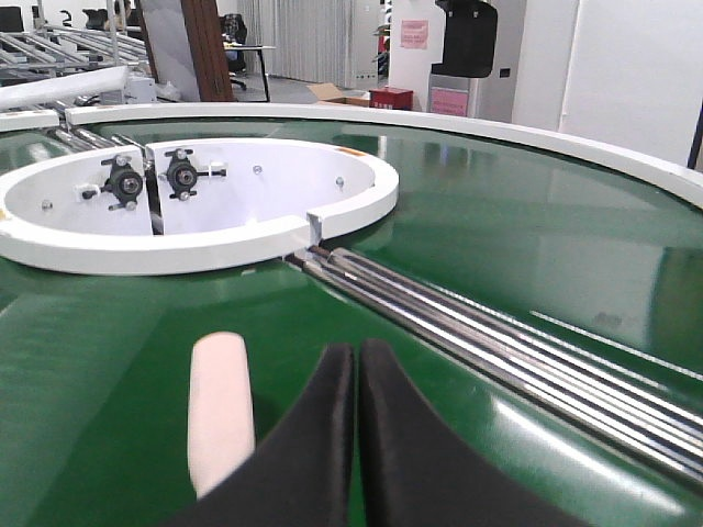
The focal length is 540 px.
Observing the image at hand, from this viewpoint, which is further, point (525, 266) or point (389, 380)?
point (525, 266)

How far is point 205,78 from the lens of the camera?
202.0 centimetres

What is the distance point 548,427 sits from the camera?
1.338ft

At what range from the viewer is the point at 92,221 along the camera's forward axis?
38.87 inches

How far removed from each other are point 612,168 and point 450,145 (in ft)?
1.228

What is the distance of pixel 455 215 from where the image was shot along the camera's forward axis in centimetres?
85.8

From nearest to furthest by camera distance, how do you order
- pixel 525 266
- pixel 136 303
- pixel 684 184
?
1. pixel 136 303
2. pixel 525 266
3. pixel 684 184

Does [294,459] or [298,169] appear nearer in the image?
[294,459]

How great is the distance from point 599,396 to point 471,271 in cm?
24.7

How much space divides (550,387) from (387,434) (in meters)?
0.415

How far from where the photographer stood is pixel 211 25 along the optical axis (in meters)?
1.969

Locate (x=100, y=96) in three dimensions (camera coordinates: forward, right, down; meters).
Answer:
(1.919, -0.881, -0.525)

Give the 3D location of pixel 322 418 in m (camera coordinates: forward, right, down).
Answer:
(0.085, -0.005, 0.027)

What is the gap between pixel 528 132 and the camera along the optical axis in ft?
4.473

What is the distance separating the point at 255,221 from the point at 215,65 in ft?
3.576

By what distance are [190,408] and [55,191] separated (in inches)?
28.50

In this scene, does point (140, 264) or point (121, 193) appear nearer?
point (140, 264)

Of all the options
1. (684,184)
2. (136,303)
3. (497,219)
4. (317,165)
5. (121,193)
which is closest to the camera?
(136,303)

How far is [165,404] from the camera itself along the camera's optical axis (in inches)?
16.67

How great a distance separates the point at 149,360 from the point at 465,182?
0.724 meters

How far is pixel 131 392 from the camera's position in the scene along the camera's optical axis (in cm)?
43.6

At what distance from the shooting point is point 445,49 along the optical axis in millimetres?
3543

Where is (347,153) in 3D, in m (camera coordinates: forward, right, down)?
(1.071, -0.008, -0.182)
